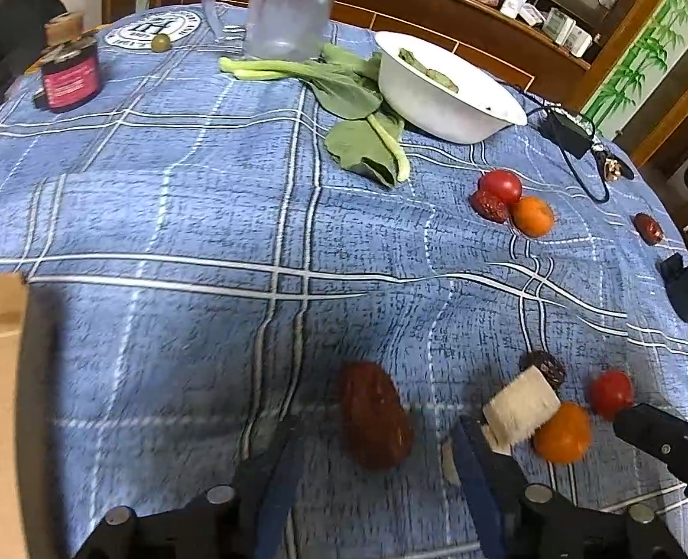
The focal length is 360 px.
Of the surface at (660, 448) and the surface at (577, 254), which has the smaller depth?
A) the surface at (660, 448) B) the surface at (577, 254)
A
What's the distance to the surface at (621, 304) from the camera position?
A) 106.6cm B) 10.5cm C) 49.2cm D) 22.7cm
D
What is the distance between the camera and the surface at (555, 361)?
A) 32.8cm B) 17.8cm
B
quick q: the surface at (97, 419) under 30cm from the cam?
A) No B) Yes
B
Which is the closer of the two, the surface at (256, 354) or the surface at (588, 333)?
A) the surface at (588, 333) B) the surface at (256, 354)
B
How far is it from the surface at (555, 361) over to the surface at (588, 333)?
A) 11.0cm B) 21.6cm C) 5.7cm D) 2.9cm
C
